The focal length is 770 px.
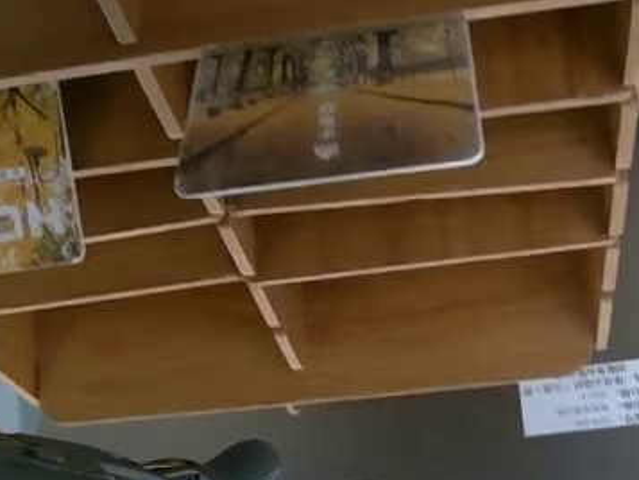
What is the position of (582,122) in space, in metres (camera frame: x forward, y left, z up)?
(0.204, -0.070, 0.031)

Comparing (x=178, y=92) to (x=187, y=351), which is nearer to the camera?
(x=178, y=92)

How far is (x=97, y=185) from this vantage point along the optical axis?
0.221 m

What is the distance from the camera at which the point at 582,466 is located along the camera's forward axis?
0.335 metres

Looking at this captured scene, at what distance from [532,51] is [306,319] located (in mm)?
132

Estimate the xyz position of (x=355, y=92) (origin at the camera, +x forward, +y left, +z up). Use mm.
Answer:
(154, -7, 29)

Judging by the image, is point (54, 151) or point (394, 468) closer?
point (54, 151)

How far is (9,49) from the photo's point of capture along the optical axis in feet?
0.578

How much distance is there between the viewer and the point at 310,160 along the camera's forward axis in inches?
5.68

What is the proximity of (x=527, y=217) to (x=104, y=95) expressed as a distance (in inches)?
4.75

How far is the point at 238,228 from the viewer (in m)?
0.219

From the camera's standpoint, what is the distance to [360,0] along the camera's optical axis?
16.4 cm

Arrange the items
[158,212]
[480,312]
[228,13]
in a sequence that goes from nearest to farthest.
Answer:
[228,13], [158,212], [480,312]

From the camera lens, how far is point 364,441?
373 mm

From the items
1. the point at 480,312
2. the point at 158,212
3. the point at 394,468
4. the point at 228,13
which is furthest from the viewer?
the point at 394,468

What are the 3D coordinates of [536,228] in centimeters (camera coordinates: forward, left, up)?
(22.2, -6.3, 0.3)

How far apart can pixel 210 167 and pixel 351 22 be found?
44 millimetres

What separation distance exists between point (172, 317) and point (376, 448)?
13.5cm

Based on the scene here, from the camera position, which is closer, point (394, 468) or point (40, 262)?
point (40, 262)

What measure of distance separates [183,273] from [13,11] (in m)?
0.086

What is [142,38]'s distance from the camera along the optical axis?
0.170 meters

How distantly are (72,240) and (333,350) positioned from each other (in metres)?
0.110

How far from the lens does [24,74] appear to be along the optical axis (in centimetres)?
17.3
